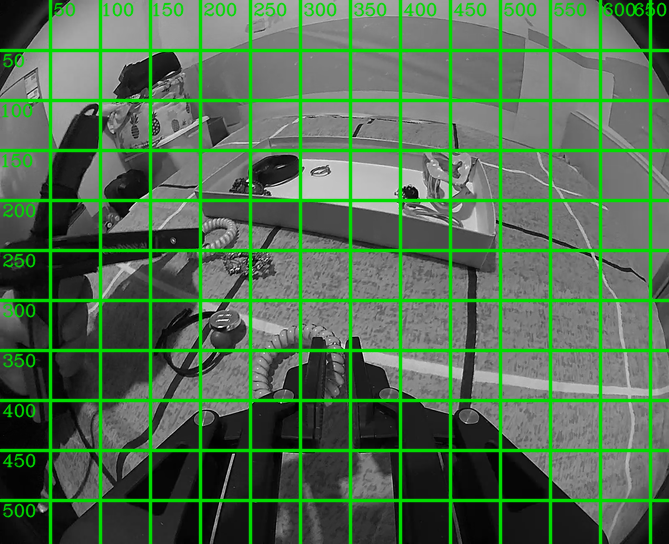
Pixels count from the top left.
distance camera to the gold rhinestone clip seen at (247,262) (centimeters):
19.3
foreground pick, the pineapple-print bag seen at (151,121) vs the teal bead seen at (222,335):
teal bead
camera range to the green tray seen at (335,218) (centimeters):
18.8
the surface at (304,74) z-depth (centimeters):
113.5
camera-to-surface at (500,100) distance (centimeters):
84.3
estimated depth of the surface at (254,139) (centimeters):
41.3
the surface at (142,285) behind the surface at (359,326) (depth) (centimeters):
3.9
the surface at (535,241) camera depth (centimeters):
18.7
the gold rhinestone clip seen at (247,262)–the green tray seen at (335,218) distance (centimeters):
7.6
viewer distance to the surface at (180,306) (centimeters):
17.1
